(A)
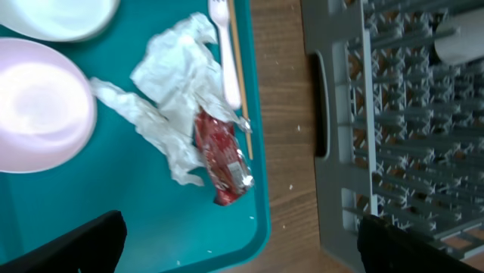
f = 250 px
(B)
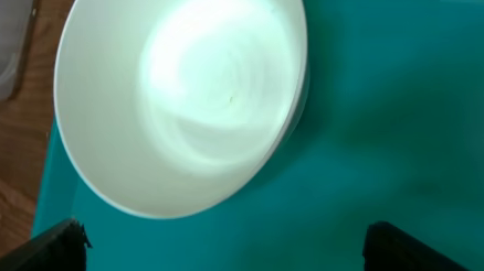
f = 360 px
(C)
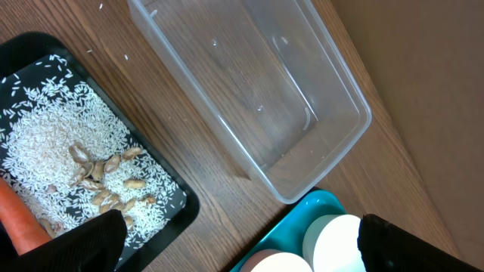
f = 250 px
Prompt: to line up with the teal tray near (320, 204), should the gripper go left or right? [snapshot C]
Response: Right

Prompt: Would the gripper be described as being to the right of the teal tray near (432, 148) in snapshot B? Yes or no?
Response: No

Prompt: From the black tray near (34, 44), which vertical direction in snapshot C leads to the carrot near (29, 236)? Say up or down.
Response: Down

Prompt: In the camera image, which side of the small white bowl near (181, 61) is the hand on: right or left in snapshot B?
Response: Right

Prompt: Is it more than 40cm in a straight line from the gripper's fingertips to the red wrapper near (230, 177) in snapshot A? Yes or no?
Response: No

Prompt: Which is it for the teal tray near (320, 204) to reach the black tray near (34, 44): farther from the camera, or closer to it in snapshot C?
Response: Closer

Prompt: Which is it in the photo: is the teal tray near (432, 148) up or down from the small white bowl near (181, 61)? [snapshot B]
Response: Down

